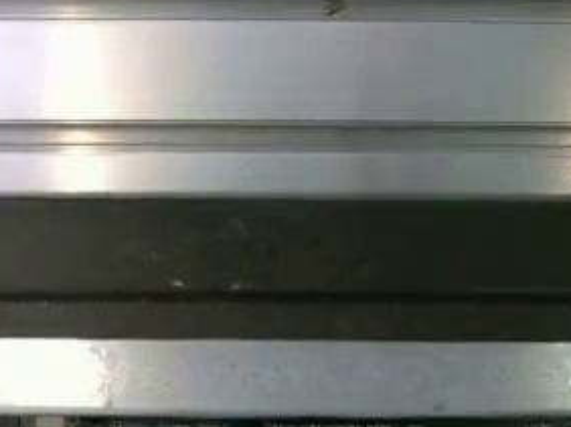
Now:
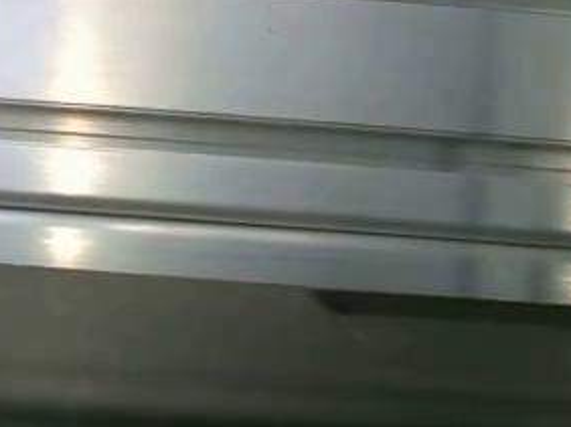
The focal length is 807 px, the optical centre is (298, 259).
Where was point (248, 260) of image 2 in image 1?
hidden
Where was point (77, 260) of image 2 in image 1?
hidden
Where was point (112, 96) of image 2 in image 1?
[228, 111]
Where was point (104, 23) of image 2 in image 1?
[218, 53]
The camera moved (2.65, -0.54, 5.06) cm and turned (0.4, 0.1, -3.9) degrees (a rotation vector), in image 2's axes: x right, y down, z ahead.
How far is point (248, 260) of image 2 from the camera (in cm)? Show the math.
Match in image 1: hidden, so can't triangulate
Depth by eye ≈ 22.1 cm
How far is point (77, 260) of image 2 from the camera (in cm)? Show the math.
Match in image 1: hidden, so can't triangulate
Depth by eye ≈ 22.1 cm
